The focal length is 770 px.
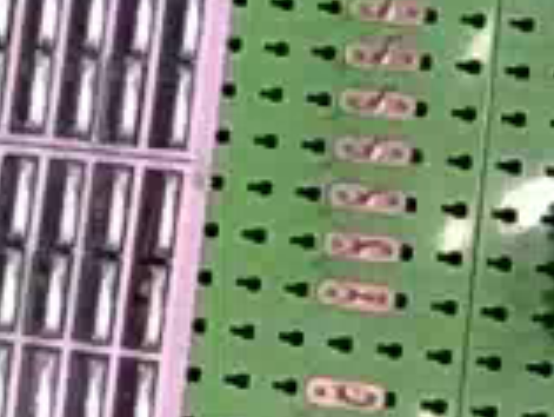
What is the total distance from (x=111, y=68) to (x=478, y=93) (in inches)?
13.68

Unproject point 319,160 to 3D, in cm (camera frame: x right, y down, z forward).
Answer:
(3.9, -4.5, 74.4)

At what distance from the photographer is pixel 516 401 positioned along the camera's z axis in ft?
2.41

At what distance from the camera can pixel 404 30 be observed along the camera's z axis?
0.76 metres

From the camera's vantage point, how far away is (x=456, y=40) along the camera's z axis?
2.482 feet

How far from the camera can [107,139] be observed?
25.38 inches

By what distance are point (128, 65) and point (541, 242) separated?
41.8 centimetres

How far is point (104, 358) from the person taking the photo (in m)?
0.62

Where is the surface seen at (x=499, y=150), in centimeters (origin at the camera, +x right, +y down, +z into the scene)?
(20.8, -5.5, 74.5)

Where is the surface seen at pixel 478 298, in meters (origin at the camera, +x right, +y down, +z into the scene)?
(0.190, 0.087, 0.746)

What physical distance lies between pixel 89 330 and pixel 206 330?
15.7 centimetres

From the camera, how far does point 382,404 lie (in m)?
0.74

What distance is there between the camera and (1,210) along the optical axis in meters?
0.64

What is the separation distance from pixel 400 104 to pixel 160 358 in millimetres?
337

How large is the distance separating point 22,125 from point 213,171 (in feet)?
0.62

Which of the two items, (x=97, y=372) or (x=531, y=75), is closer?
(x=97, y=372)

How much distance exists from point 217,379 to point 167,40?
331 millimetres

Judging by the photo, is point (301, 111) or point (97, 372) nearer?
point (97, 372)

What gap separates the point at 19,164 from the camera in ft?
2.10

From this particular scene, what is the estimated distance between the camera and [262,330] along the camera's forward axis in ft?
2.48

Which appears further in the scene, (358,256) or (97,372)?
(358,256)
